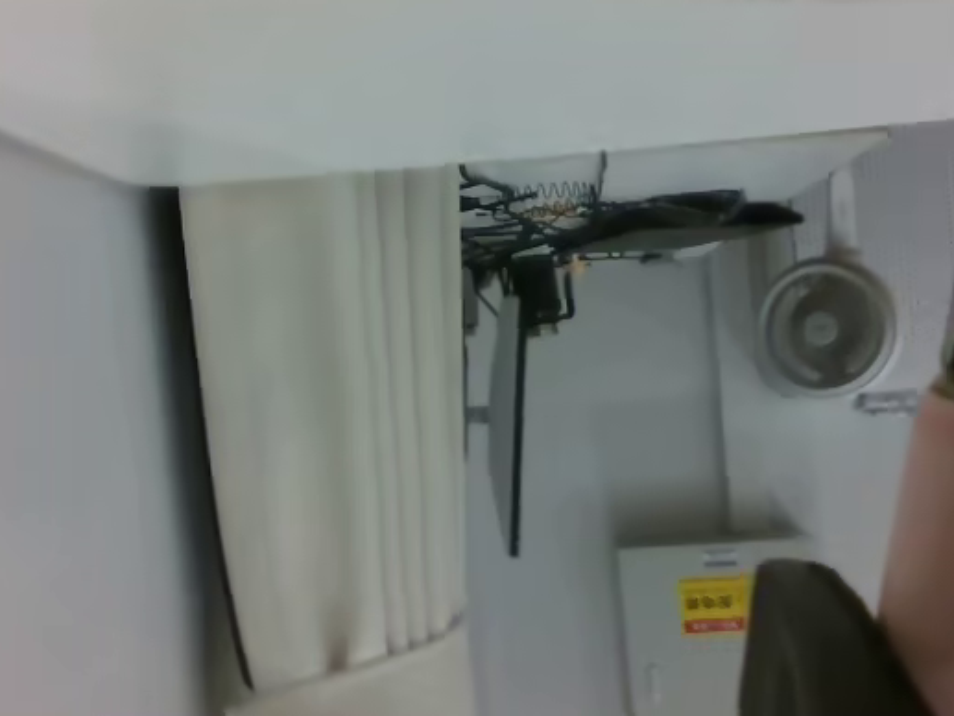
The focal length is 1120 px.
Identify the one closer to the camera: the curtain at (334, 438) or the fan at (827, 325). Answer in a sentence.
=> It's the curtain.
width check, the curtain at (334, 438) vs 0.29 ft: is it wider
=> Yes.
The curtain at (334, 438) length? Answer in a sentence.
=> I make the curtain at (334, 438) about 1.0 ft.
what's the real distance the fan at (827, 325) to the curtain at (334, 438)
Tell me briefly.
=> Roughly 6.9 ft.
